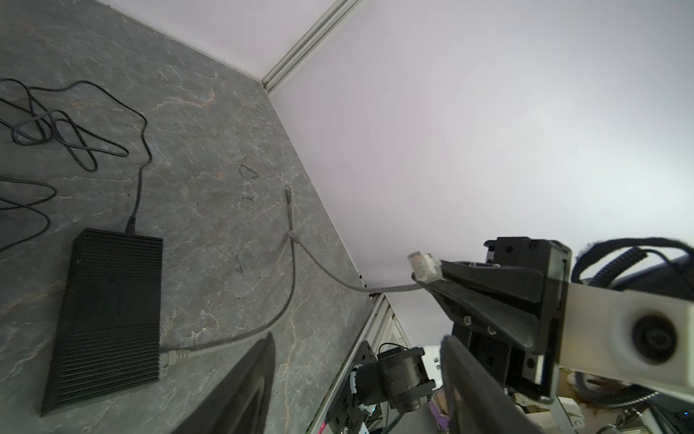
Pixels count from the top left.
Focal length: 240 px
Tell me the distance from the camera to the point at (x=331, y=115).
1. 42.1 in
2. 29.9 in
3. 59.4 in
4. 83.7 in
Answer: 2.
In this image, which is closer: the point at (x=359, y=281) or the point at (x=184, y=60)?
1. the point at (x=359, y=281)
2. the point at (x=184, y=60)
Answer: 2.
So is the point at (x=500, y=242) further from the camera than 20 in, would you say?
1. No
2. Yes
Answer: 1.
